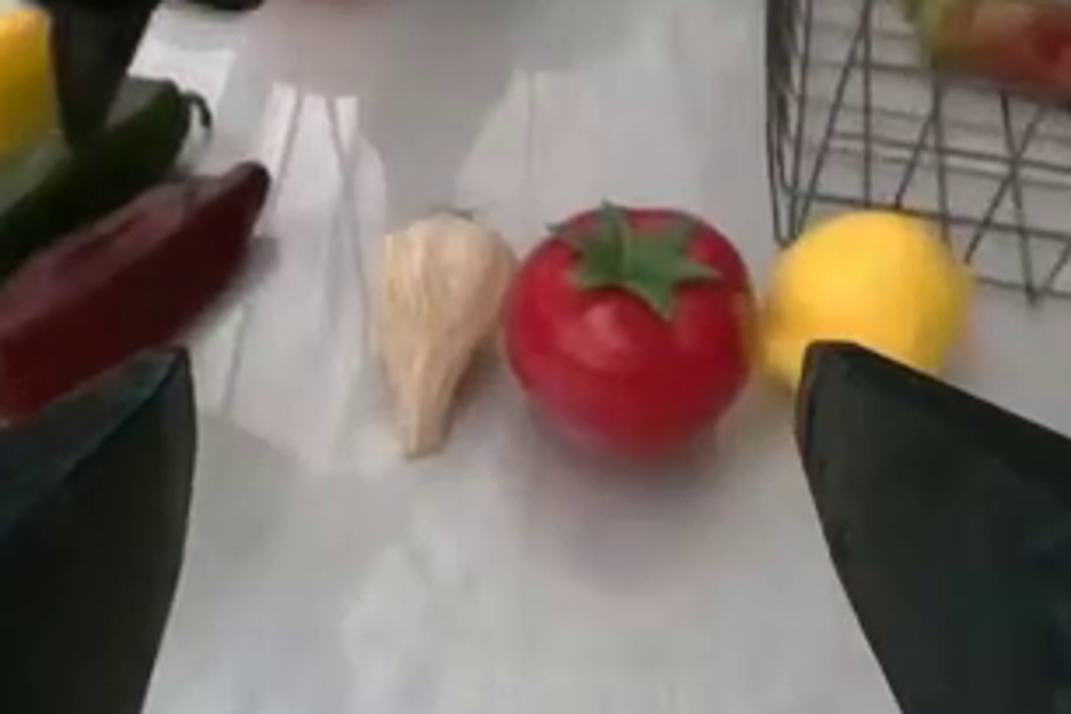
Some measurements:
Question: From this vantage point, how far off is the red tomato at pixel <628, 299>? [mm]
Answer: 290 mm

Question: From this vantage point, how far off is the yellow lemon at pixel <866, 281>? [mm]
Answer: 313 mm

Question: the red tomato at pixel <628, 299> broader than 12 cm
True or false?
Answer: False

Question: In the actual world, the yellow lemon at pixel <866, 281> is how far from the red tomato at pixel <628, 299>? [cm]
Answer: 7.4 cm

